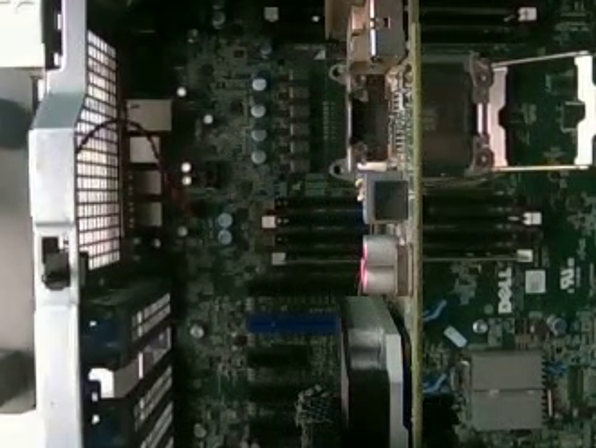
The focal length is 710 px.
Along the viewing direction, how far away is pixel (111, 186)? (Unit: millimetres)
368 millimetres
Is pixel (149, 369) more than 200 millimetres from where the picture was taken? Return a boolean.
true
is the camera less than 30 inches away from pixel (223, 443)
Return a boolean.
true
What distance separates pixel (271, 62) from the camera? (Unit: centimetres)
41.1 centimetres
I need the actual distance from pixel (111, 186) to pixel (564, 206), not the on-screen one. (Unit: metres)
0.256 metres
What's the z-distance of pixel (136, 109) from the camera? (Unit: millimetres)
386 millimetres
